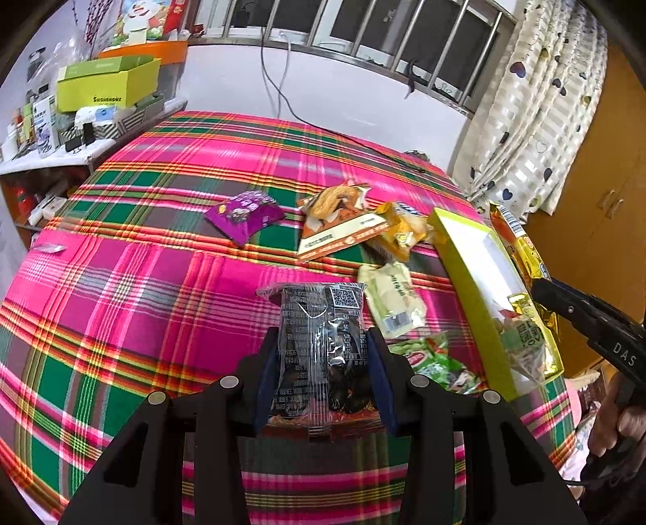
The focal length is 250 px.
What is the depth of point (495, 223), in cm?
16.7
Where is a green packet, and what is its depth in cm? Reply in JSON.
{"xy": [429, 360], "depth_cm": 16.7}
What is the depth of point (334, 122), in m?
0.72
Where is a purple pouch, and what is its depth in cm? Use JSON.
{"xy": [243, 215], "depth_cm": 21.4}
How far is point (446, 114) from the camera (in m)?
0.67
